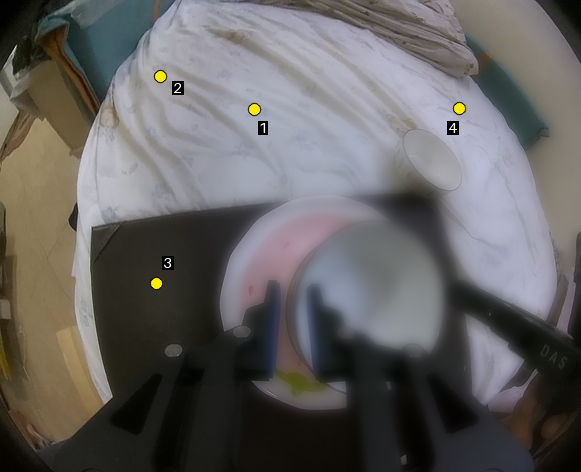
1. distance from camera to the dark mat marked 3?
0.192 m.
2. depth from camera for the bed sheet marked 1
0.285 m.
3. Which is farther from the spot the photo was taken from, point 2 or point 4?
Point 4.
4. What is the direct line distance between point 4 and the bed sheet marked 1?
0.600 m.
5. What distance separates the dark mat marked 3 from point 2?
0.329 m.
